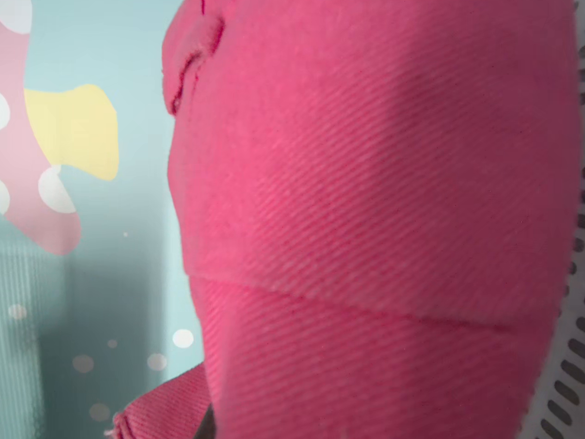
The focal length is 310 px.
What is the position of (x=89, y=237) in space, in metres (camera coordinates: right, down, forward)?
(-0.188, 0.016, 0.287)

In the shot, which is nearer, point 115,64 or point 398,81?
point 398,81

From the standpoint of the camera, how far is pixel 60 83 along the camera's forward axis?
25.7cm

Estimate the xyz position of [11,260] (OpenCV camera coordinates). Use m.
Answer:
(-0.258, 0.035, 0.282)

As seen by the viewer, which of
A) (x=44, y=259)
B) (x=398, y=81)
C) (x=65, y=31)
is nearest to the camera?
(x=398, y=81)

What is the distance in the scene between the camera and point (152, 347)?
1.048 ft

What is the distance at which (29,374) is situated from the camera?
0.31m

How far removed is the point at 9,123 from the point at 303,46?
318 millimetres

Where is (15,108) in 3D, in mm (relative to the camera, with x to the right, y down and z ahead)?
(-229, -85, 257)

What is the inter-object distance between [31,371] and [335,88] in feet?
1.33

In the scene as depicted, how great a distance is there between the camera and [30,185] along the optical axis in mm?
271

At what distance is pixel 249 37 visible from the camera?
59 mm

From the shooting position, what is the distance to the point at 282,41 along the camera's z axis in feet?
0.18

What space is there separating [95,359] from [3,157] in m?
0.20

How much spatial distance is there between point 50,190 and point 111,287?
0.10m

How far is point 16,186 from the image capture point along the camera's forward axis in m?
0.27

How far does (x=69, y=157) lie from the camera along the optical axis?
0.27 meters

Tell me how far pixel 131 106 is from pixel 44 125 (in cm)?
7.3

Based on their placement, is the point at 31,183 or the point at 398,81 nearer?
the point at 398,81

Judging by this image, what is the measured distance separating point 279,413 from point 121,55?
0.974 ft

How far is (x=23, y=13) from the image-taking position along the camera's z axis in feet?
0.80

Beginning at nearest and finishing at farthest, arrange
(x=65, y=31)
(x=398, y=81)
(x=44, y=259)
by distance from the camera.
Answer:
(x=398, y=81) → (x=65, y=31) → (x=44, y=259)

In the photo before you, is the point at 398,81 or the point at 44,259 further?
the point at 44,259
